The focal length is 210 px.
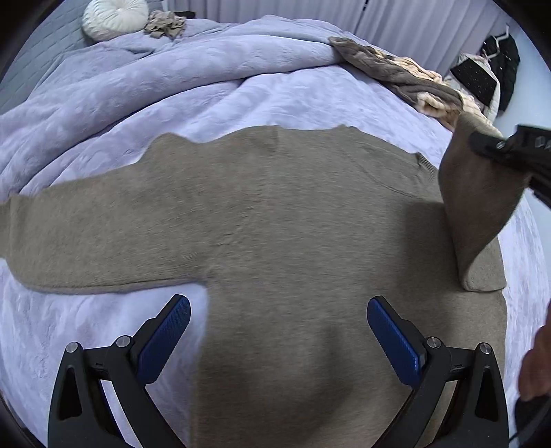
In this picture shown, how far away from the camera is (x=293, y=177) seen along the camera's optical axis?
191 mm

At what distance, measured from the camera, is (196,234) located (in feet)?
0.506

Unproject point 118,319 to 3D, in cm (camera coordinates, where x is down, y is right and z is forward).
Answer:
(6.5, -12.3, 12.1)

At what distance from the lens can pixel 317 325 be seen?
0.146m

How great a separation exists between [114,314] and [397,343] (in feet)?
0.609

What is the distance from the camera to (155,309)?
0.436 feet

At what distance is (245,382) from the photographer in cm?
11.9

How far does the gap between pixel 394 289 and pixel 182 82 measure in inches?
14.80

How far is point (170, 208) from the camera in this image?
0.156 metres

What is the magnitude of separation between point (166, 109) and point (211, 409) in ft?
1.086

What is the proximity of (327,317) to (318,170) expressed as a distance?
0.460 feet

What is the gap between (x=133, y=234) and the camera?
0.477ft

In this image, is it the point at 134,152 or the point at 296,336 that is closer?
the point at 296,336

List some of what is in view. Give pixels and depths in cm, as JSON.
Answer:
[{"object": "taupe knit sweater", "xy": [276, 214], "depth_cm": 17.2}]

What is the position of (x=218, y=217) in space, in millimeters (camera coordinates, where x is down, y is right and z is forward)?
(-14, -46, 163)

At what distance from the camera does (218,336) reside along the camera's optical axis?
0.128 meters

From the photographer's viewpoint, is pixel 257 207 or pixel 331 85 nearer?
pixel 257 207

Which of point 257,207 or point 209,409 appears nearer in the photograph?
point 209,409
